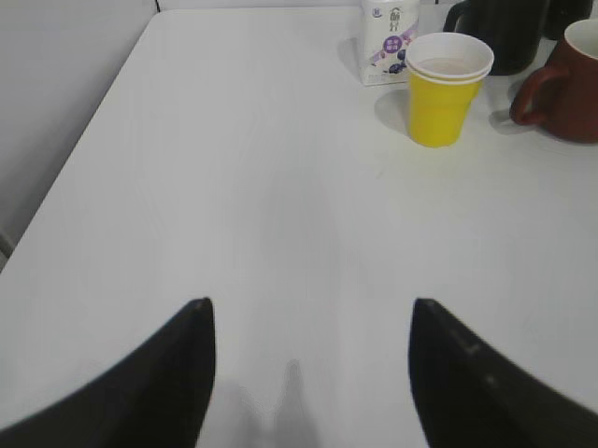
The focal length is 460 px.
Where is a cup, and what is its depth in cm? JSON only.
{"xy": [449, 64], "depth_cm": 41.7}
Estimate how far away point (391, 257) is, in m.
0.350
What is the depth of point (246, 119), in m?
0.481
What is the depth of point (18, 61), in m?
0.435
